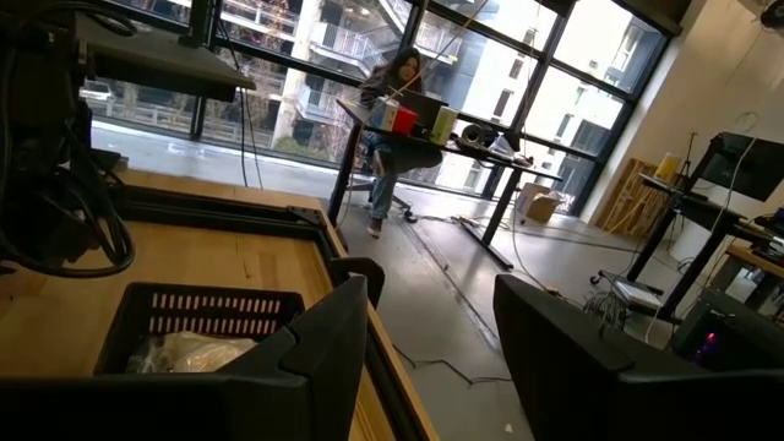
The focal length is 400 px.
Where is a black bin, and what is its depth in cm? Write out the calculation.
Pixel: (162, 308)
Opposite edges: (108, 333), (283, 291)
Apparent size = √((283 − 108)² + (333 − 291)²) = 180 px
Real size ≈ 15.0 cm
Distance from the camera = focal length × real size / apparent size = 400 × 15.0 / 180 = 33.3 cm
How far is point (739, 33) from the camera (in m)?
4.511
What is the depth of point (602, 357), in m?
0.062
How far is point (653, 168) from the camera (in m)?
4.936
